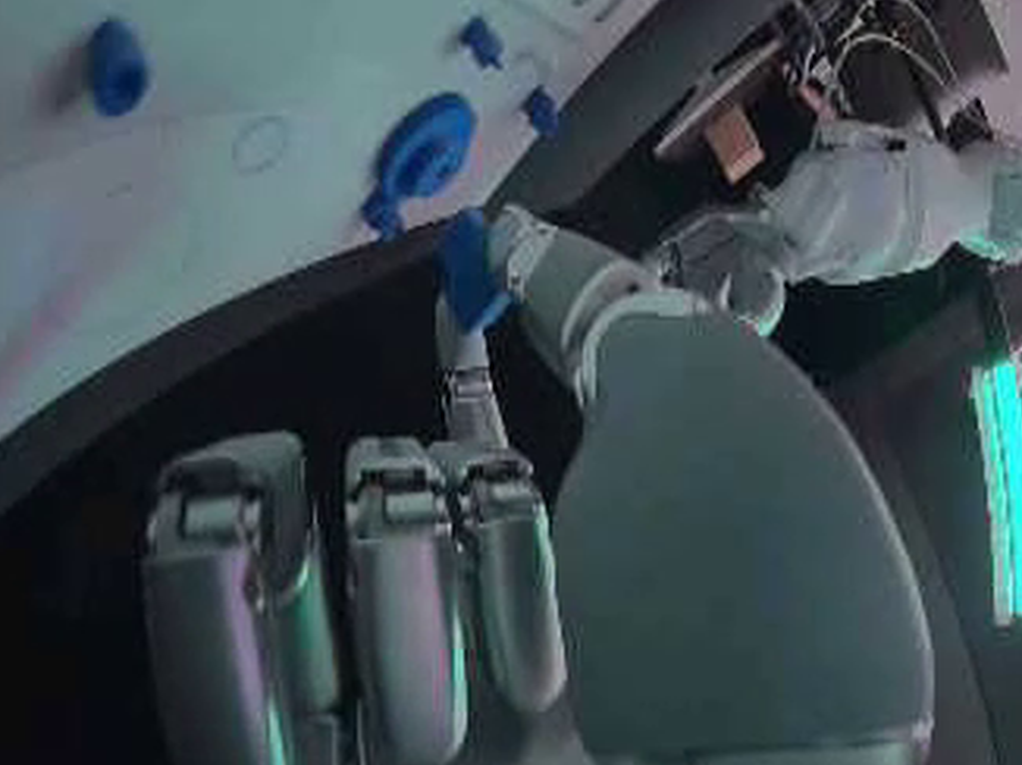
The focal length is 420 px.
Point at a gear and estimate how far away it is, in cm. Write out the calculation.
Pixel: (421, 152)
Edges: (364, 214), (470, 107)
Size in pixels = √((470 − 364)² + (214 − 107)²) = 151 px
Real size ≈ 7.7 cm
Distance = focal length × real size / size in pixels = 420 × 7.7 / 151 = 21.4 cm
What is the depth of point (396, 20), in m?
0.125
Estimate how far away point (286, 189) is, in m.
0.152
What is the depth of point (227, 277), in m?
0.158
